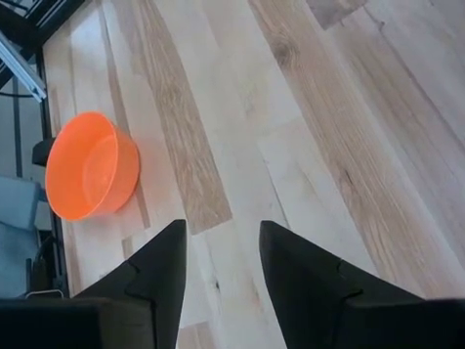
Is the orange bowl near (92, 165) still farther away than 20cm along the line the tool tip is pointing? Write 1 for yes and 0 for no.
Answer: 1
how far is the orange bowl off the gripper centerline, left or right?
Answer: 13.4cm to the left, more or less.
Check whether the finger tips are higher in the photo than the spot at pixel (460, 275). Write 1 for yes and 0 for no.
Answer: 1.
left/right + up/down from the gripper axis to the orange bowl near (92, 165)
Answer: Move the gripper 13.4cm to the left and 6.7cm down.
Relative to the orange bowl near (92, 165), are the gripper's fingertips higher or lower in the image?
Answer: The gripper's fingertips are lower in the image.
